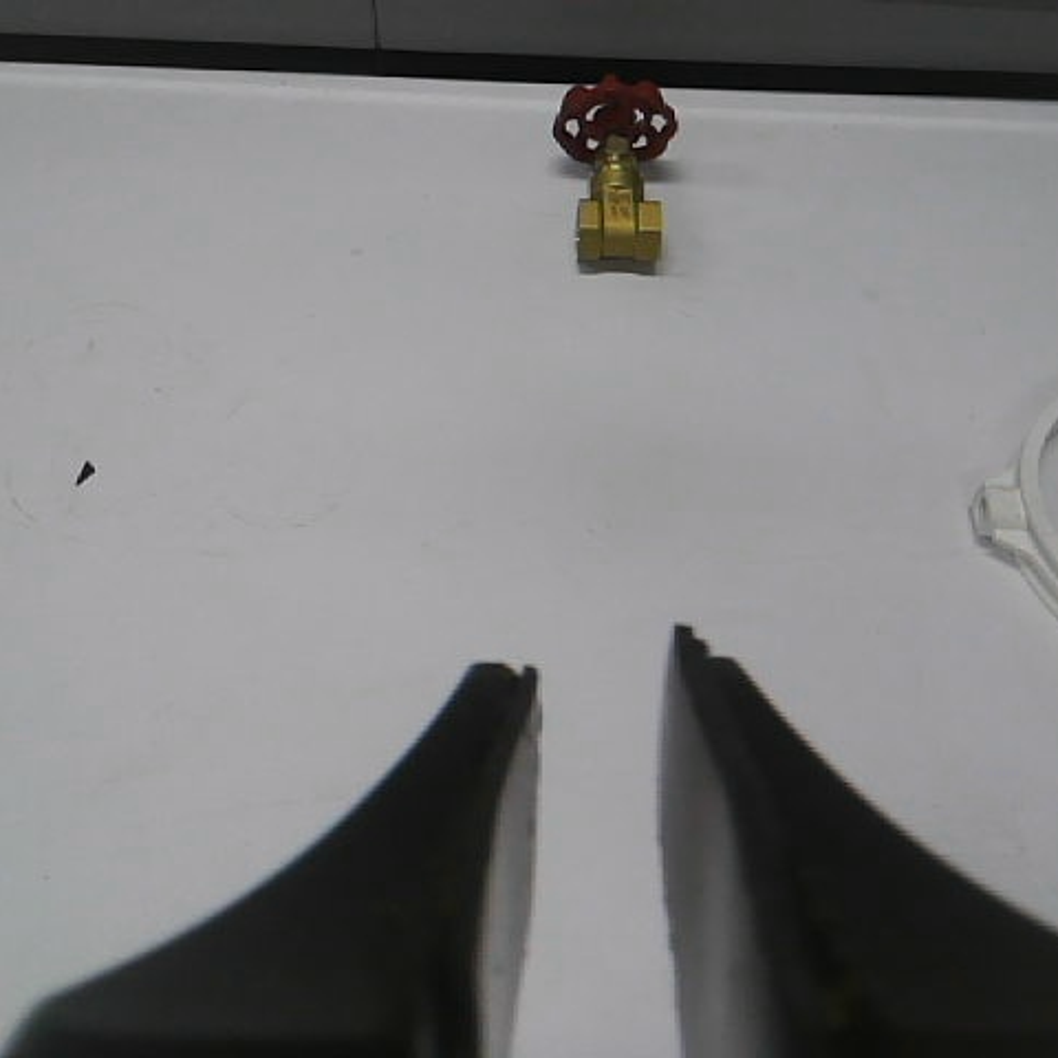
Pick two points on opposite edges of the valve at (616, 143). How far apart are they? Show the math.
Physical size ≈ 7.4 cm
Endpoints: (616, 78), (616, 258)
Size in the image = 258 - 78 = 180 px
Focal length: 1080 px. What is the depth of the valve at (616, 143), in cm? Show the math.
Distance = focal length * physical size / size in the image = 1080 * 7.4 / 180 = 44.4 cm
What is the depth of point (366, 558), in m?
0.36
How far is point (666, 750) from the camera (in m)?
0.12
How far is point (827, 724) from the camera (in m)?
0.34
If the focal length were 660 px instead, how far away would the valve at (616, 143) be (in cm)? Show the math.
Distance = focal length * physical size / size in the image = 660 * 7.4 / 180 = 27.1 cm
